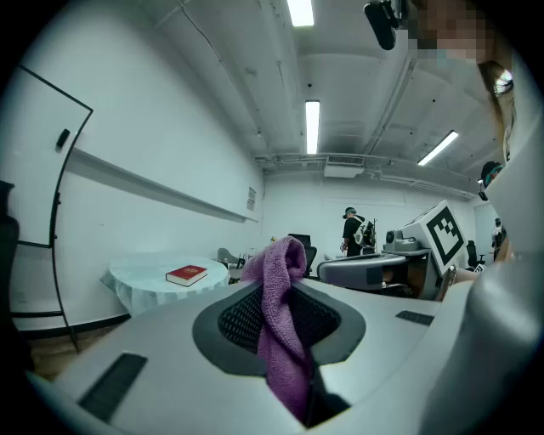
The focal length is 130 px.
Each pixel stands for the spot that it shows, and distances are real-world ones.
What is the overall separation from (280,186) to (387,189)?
3.133 metres

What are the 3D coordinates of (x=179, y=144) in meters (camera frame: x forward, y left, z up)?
(1.153, 1.052, 0.824)

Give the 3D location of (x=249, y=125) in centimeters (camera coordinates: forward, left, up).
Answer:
(212.1, 44.1, 173.8)

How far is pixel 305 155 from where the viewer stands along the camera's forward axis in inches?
118.82

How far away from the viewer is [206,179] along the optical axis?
1663mm

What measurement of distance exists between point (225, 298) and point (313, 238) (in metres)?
3.376

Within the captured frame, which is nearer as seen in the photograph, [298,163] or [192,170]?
[192,170]

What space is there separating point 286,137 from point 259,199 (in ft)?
5.730

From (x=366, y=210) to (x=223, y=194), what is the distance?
11.369 feet

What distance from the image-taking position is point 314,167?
11.302ft

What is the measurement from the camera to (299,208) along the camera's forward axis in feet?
11.334

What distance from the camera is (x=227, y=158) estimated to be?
6.746 ft

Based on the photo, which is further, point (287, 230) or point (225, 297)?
point (287, 230)

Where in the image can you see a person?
(352, 231)

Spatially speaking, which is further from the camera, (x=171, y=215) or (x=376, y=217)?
(x=376, y=217)

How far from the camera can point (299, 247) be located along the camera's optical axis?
0.113 m

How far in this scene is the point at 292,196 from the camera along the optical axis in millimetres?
3557

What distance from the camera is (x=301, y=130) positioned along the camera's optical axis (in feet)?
7.328
